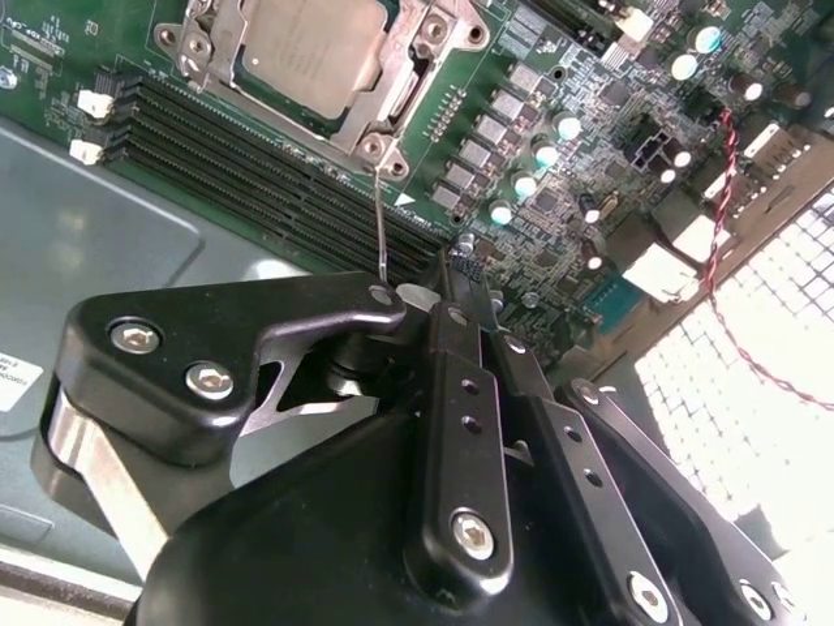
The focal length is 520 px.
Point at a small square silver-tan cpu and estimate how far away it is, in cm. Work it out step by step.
Pixel: (314, 44)
Endpoints: (243, 59), (375, 59)
Apparent span = 375 - 243 = 132 px
Actual span ≈ 4.6 cm
Distance from the camera = focal length × actual span / apparent span = 520 × 4.6 / 132 = 18.1 cm
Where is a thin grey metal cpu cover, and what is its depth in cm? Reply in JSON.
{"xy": [391, 76], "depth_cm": 17.9}
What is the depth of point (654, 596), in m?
0.064
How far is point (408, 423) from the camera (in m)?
0.090
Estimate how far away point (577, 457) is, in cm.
8.8
